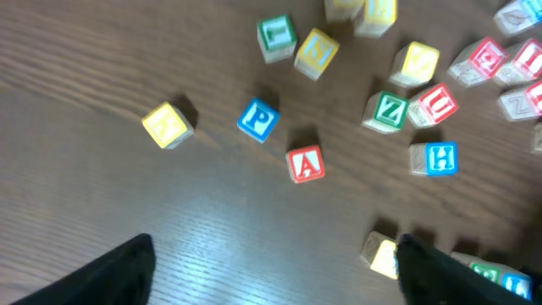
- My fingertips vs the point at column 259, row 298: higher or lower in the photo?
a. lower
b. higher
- b
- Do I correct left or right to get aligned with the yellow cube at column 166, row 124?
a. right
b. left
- b
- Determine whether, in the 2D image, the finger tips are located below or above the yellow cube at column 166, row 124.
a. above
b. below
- b
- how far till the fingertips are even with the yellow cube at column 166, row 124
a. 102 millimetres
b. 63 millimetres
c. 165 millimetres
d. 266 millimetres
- c
